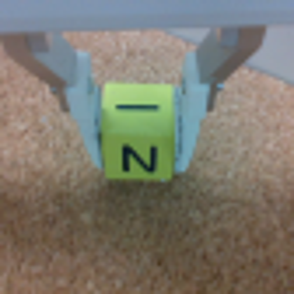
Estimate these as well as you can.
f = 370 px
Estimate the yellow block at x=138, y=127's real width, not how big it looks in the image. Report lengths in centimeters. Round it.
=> about 3cm
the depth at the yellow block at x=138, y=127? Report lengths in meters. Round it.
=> about 0.17m
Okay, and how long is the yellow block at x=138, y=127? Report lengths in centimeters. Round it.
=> about 5cm
